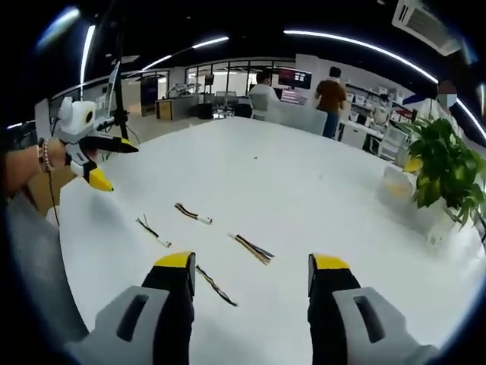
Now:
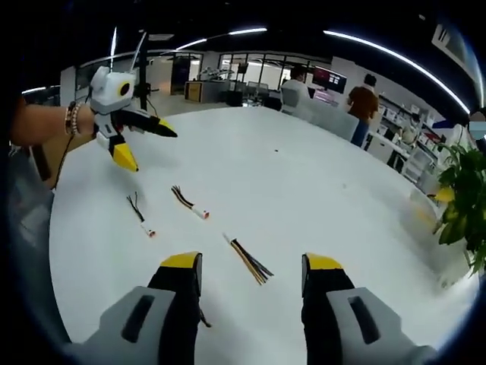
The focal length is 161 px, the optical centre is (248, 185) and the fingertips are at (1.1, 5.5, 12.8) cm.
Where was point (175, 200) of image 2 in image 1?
[181, 214]
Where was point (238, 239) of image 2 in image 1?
[240, 234]
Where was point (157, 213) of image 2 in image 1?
[168, 227]
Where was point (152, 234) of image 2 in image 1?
[169, 245]
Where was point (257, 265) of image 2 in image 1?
[260, 251]
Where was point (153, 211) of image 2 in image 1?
[164, 226]
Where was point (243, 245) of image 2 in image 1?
[245, 238]
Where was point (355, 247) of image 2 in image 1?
[342, 227]
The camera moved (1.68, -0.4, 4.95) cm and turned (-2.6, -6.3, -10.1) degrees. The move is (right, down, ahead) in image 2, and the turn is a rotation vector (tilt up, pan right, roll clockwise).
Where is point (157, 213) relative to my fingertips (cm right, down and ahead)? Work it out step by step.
In image 1: (168, 227)
Lens distortion: large, but it has little effect on this depth
Corrected for the turn = (168, 227) rotated by (2.6, 6.3, 10.1) degrees = (184, 205)
Shift in x = 184 - 157 = 27 px
Pixels from centre = 184 - 248 = -64 px
Depth = (focal length × move right - pixels from centre × move ahead) / shift = (161 × 1.68 - (-64) × 4.95) / 27 = (270.48 - (-316.8)) / 27 = 587.28 / 27 = 21.8 cm
Right of the camera ≈ -14.2 cm
Down from the camera ≈ 4.3 cm
Offset = (right, down, depth) - fingertips = (-14.2, 4.3, 21.8) - (1.1, 5.5, 12.8) = (-15.3, -1.2, 9.0) cm
Between the fingers? no
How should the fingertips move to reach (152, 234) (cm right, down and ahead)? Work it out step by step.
In image 1: (169, 245)
Lens distortion: too large to triangulate
Depth ≈ 18.1 cm
Right of the camera ≈ -13.0 cm
Down from the camera ≈ 6.6 cm
Offset = (right, down, depth) - fingertips = (-13.0, 6.6, 18.1) - (1.1, 5.5, 12.8) = (-14.1, 1.1, 5.3) cm
Between the fingers? no
